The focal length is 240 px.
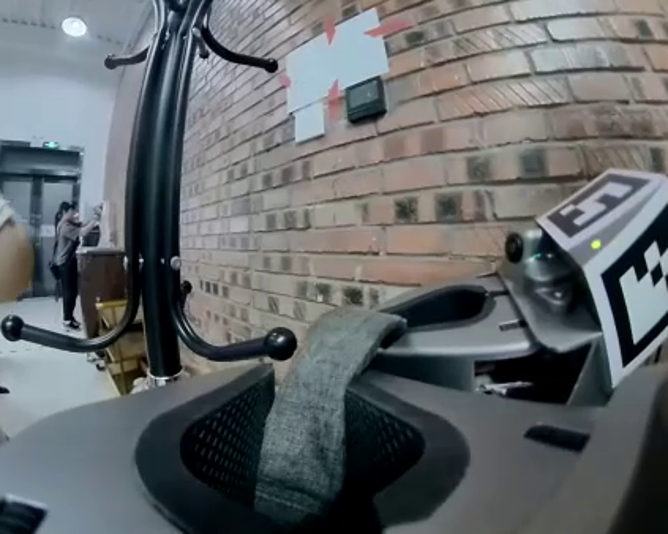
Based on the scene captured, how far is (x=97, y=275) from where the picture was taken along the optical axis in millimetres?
1247

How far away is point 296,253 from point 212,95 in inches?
32.78

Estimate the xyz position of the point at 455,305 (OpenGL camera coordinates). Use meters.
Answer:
(0.084, -0.027, -0.159)

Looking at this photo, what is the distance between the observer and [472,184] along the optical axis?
370 millimetres

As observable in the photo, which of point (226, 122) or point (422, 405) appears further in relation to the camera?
point (226, 122)

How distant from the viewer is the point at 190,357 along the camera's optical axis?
3.362 ft

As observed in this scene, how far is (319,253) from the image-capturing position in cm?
55.8

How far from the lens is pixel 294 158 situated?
573 mm

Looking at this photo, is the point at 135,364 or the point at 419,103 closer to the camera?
the point at 419,103

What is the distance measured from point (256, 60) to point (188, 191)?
35.45 inches

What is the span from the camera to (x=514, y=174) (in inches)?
13.09

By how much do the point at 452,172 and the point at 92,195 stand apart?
4.973 m

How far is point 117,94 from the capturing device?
252.7 centimetres

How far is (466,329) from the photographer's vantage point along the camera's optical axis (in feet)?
0.379

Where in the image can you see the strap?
(318, 398)

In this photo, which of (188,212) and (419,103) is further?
(188,212)

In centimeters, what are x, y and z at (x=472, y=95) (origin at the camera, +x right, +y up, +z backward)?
(25.8, 29.5, -34.2)

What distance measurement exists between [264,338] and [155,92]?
9.72 inches
